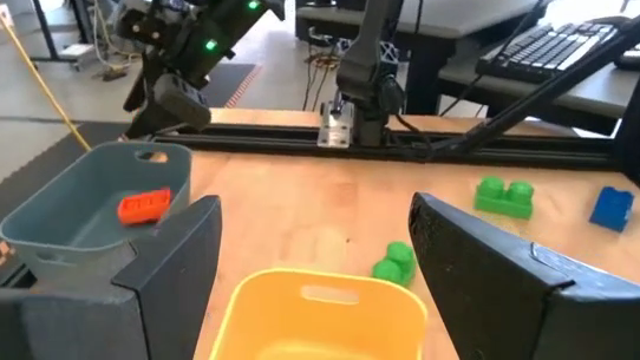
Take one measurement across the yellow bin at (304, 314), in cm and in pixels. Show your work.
Real span ≈ 14.8 cm
Edge pixels: (226, 314), (425, 314)
Span in pixels = 425 - 226 = 199 px
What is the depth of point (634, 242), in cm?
43.2
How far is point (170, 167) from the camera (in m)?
0.52
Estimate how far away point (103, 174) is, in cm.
52.0
